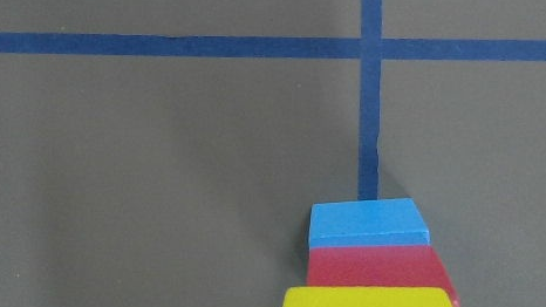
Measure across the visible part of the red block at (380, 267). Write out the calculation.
Real size: about 5.4 cm
Edge pixels: (309, 253), (450, 282)
Apparent size = sqrt((450 - 309)^2 + (282 - 253)^2) = 144 px
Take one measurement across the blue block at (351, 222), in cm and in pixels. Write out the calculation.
Real size: about 4.8 cm
Edge pixels: (311, 224), (423, 221)
Apparent size = sqrt((423 - 311)^2 + (224 - 221)^2) = 112 px
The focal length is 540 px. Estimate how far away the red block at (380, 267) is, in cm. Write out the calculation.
Depth = focal length * real size / apparent size = 540 * 5.4 / 144 = 20.2 cm
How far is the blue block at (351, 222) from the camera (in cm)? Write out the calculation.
Depth = focal length * real size / apparent size = 540 * 4.8 / 112 = 23.1 cm
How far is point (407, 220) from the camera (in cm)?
23.0
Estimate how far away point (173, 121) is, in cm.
26.2
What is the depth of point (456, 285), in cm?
26.8
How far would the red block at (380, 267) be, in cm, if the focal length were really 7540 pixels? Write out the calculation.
Depth = focal length * real size / apparent size = 7540 * 5.4 / 144 = 282.8 cm
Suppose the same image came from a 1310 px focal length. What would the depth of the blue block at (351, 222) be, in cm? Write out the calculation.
Depth = focal length * real size / apparent size = 1310 * 4.8 / 112 = 56.1 cm
